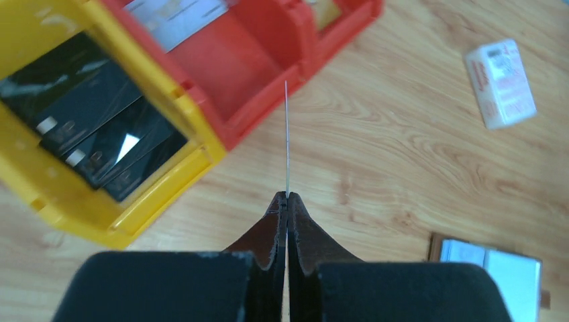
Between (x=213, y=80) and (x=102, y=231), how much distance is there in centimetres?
17.0

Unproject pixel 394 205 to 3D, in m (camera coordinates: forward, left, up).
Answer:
(0.349, -0.126, -0.050)

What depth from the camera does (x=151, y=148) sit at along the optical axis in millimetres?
268

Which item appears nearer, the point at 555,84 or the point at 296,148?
the point at 296,148

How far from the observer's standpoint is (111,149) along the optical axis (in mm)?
256

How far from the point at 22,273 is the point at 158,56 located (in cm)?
21.1

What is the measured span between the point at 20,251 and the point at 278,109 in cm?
26.1

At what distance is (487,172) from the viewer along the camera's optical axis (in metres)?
0.398

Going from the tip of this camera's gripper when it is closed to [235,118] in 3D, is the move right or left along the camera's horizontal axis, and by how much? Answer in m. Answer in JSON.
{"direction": "left", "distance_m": 0.046}

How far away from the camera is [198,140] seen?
0.821 ft

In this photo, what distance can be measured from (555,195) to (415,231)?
26.5 centimetres

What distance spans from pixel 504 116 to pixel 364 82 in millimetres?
199

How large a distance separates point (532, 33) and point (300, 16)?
435 mm

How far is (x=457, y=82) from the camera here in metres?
0.397

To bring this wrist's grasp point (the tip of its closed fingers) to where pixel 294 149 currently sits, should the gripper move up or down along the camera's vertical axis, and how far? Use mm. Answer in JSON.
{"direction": "up", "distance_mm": 33}

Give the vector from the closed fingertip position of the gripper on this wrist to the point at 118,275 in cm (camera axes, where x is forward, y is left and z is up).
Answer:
(-11.7, 1.8, 0.5)

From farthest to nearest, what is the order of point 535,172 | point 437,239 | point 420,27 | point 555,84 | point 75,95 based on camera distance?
1. point 555,84
2. point 535,172
3. point 420,27
4. point 437,239
5. point 75,95

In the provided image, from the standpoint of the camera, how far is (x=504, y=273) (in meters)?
0.364

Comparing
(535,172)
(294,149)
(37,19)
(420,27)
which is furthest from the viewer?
(535,172)

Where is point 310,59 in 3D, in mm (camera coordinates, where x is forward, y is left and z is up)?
(279, -20, 101)

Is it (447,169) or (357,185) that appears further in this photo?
(447,169)

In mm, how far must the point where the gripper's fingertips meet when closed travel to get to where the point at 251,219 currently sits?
156

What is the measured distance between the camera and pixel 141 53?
0.206 m

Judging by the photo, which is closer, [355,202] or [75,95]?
[75,95]

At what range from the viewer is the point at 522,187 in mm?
416

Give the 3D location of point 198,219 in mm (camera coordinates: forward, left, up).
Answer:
(281, 88, -54)

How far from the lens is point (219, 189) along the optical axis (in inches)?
11.39
